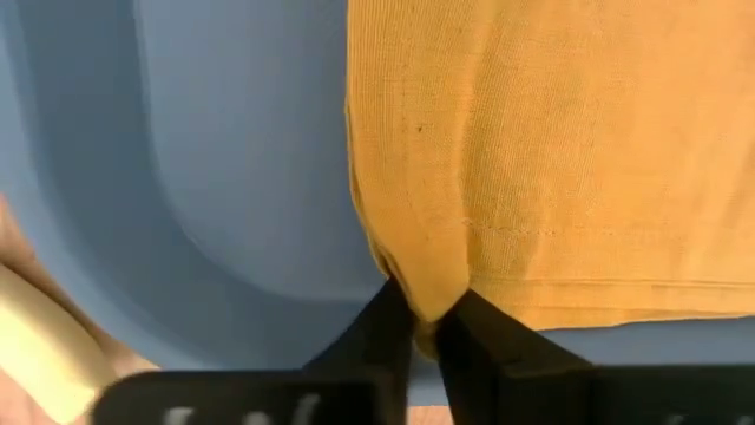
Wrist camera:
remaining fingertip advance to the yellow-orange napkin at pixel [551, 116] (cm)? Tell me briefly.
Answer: Estimated 1.3 centimetres.
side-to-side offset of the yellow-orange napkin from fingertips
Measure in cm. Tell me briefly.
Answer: 3.8 centimetres right to line up with the yellow-orange napkin.
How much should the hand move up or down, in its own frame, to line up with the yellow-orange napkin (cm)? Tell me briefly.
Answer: Just 4.5 centimetres up.
